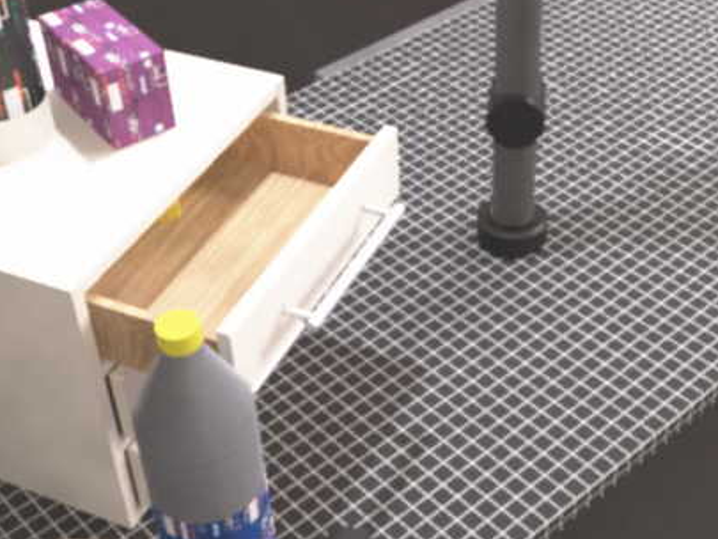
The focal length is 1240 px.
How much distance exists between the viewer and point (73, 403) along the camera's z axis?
1.020m

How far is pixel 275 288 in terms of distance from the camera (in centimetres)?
95.3

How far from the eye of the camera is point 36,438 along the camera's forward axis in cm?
108.2

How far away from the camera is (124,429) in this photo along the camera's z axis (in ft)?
3.426

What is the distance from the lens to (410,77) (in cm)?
166.5

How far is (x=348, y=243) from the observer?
1064 mm

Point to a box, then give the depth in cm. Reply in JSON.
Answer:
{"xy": [109, 73], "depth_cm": 102.1}

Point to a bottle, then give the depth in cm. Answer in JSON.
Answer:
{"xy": [208, 486], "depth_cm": 88.4}

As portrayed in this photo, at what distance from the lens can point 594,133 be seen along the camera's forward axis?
154.2cm

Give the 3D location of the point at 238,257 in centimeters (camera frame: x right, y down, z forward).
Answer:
(-10.5, -1.0, 108.3)

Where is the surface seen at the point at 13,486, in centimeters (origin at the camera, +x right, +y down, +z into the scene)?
(-31.5, 19.8, 114.9)

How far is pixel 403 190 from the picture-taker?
146.9 centimetres
